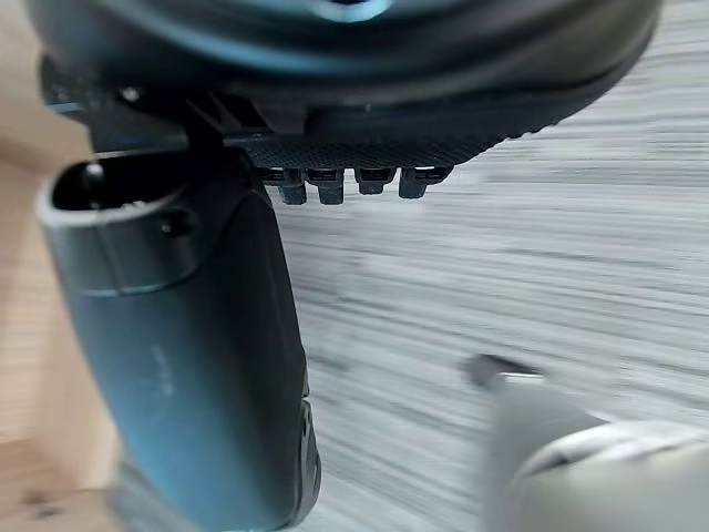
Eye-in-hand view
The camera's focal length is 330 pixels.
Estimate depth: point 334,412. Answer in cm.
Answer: 64.1 centimeters
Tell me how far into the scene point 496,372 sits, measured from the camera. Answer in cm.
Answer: 52.7 centimeters
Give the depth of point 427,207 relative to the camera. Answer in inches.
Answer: 24.5 inches
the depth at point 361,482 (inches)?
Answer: 23.5 inches
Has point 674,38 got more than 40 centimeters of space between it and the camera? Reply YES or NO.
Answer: YES
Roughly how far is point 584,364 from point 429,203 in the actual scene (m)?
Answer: 0.356 meters
